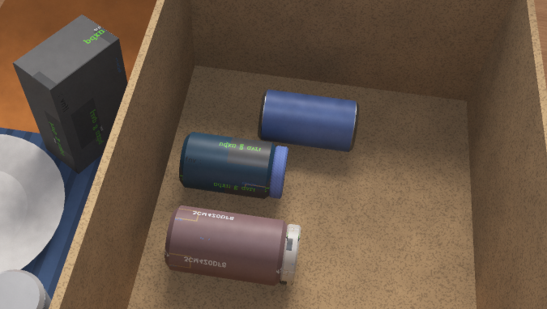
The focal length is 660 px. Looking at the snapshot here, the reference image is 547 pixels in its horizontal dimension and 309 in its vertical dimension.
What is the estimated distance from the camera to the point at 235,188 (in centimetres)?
77.1

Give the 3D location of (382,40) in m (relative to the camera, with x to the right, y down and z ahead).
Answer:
(0.140, -0.148, 0.849)

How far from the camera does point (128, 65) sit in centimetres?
93.2

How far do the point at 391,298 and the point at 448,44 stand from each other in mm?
329

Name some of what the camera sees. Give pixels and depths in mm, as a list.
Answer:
- jar [232, 166]: 761 mm
- box [74, 90]: 722 mm

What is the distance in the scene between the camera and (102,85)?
29.89 inches

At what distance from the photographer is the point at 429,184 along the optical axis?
2.743 feet

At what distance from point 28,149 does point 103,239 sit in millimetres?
295

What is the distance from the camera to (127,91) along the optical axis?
2.028 feet

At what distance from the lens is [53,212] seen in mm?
770

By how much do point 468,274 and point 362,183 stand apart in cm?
16.7

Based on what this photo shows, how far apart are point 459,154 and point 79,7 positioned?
0.60 meters

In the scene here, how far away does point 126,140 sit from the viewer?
61.9 centimetres

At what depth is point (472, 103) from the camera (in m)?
0.89

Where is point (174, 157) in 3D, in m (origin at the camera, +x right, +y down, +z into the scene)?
(-0.127, 0.004, 0.840)
